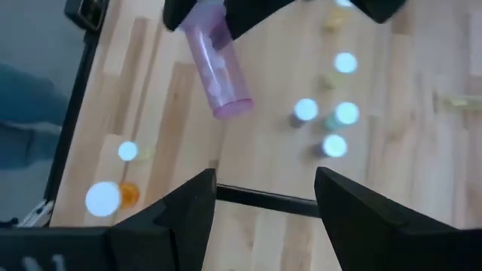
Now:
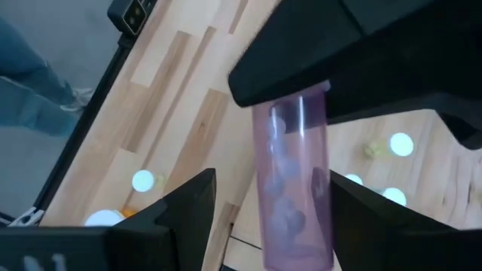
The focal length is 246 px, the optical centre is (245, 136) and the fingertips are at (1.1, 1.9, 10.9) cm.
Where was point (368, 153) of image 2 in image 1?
[328, 83]
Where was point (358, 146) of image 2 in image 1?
[317, 78]
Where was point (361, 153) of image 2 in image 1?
[321, 85]
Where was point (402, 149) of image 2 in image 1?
[347, 66]
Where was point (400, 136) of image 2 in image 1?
[344, 57]
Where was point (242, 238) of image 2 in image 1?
[224, 183]
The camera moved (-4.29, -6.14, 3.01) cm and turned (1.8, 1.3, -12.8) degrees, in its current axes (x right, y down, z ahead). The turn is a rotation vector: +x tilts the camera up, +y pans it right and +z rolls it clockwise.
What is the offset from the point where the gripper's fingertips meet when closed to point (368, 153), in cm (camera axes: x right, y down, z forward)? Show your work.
In image 1: (328, 83)
Lens distortion: small
Without the rotation = (328, 83) rotated by (-1.8, -1.3, 12.8) degrees = (330, 110)
Parallax in y = 110 - 153 = -43 px
Pixels from centre = 110 - 136 = -26 px
Depth = (focal length · move down - pixels from centre · move ahead) / parallax = (246 · (-6.14) - (-26) · 3.01) / (-43) = (-1510.44 - (-78.26)) / (-43) = -1432.18 / (-43) = 33.3 cm
Right of the camera ≈ 16.8 cm
Down from the camera ≈ 2.3 cm
Offset = (right, down, depth) - fingertips = (16.8, 2.3, 33.3) - (1.1, 1.9, 10.9) = (15.7, 0.4, 22.4) cm
Between the fingers? no
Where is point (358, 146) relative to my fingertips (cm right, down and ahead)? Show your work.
In image 1: (317, 78)
Lens distortion: small
Without the rotation = (317, 78) rotated by (-1.8, -1.3, 12.8) degrees = (321, 103)
Parallax in y = 103 - 146 = -43 px
Pixels from centre = 103 - 136 = -33 px
Depth = (focal length · move down - pixels from centre · move ahead) / parallax = (246 · (-6.14) - (-33) · 3.01) / (-43) = (-1510.44 - (-99.33)) / (-43) = -1411.11 / (-43) = 32.8 cm
Right of the camera = (x - centre x) · depth / focal length = (358 - 245) · 32.8 / 246 = 15.1 cm
Down from the camera = (y - centre y) · depth / focal length = (146 - 136) · 32.8 / 246 = 1.3 cm
Offset = (right, down, depth) - fingertips = (15.1, 1.3, 32.8) - (1.1, 1.9, 10.9) = (14.0, -0.6, 21.9) cm
Between the fingers? no
